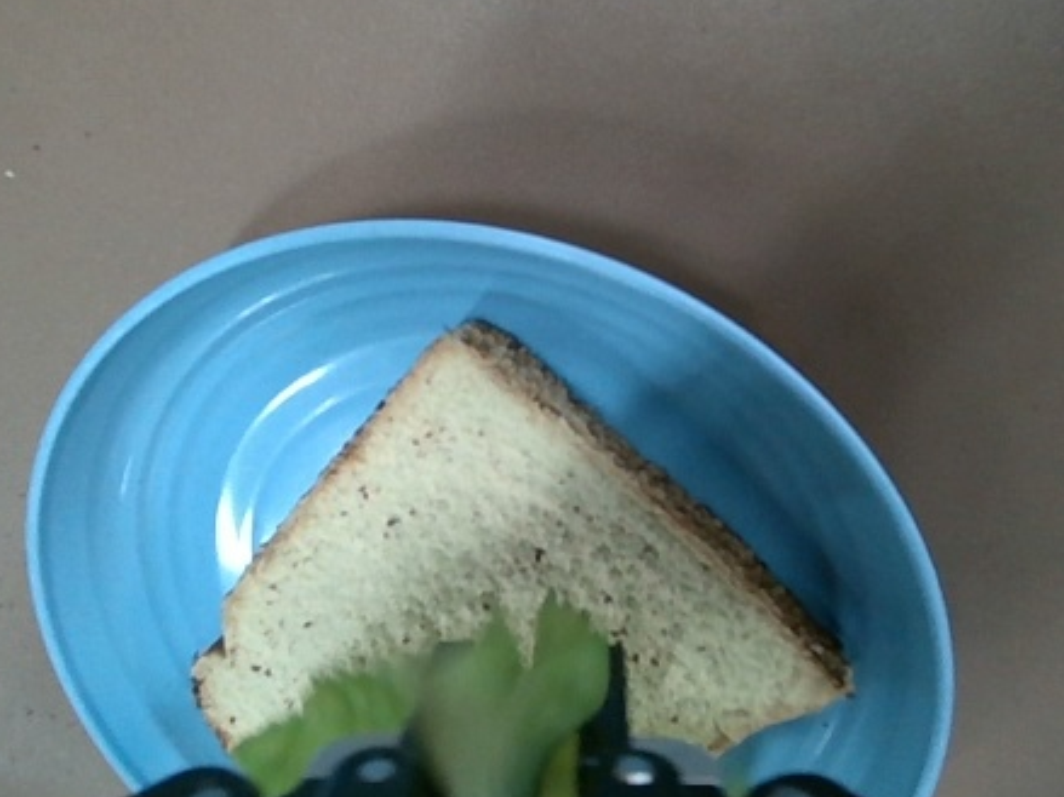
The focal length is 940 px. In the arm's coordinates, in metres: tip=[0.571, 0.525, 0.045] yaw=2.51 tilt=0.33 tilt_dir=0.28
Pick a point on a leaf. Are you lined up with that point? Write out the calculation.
Leaf: at (502, 711)
Going straight down, the gripper lands at: (567, 611)
Offset right in the image ≈ 0.002 m
Offset up in the image ≈ 0.018 m (measured parallel to the ground, though from here the point appears below the landing spot)
Image right, in the arm's axes = (cos(yaw), sin(yaw)) = (cos(2.51), sin(2.51)) = (-0.807, 0.590)
Image up, in the arm's axes = (-sin(yaw), cos(yaw)) = (-0.590, -0.807)
Move = offset right × image right + offset up × image up = 0.002 × (-0.807, 0.590) + 0.018 × (-0.590, -0.807) = (-0.012, -0.013) m
Target = tip + move = (0.571, 0.525) + (-0.012, -0.013) = (0.559, 0.512) m
Length of the move = √((-0.012)² + (-0.013)²) = 0.018 m
Lined up (within 0.02 m)? 0.018 < 0.02, so yes
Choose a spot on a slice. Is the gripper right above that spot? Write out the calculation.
Slice: at (517, 526)
Going straight down, the gripper lands at: (567, 611)
Offset right in the image ≈ -0.010 m
Offset up in the image ≈ 0.017 m
Image right, in the arm's axes = (cos(yaw), sin(yaw)) = (cos(2.51), sin(2.51)) = (-0.807, 0.590)
Image up, in the arm's axes = (-sin(yaw), cos(yaw)) = (-0.590, -0.807)
Move = offset right × image right + offset up × image up = -0.010 × (-0.807, 0.590) + 0.017 × (-0.590, -0.807) = (-0.002, -0.020) m
Target = tip + move = (0.571, 0.525) + (-0.002, -0.020) = (0.569, 0.505) m
Length of the move = √((-0.002)² + (-0.020)²) = 0.02010 m
Lined up (within 0.02 m)? 0.02010 ≥ 0.02, so no
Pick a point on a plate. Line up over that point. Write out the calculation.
Plate: at (129, 502)
Going straight down, the gripper lands at: (567, 611)
Offset right in the image ≈ -0.097 m
Offset up in the image ≈ 0.014 m
Image right, in the arm's axes = (cos(yaw), sin(yaw)) = (cos(2.51), sin(2.51)) = (-0.807, 0.590)
Image up, in the arm's axes = (-sin(yaw), cos(yaw)) = (-0.590, -0.807)
Move = offset right × image right + offset up × image up = -0.097 × (-0.807, 0.590) + 0.014 × (-0.590, -0.807) = (0.070, -0.069) m
Target = tip + move = (0.571, 0.525) + (0.070, -0.069) = (0.641, 0.456) m
Length of the move = √(0.070² + (-0.069)²) = 0.098 m
Lined up before moving (within 0.02 m)? 0.098 ≥ 0.02, so no
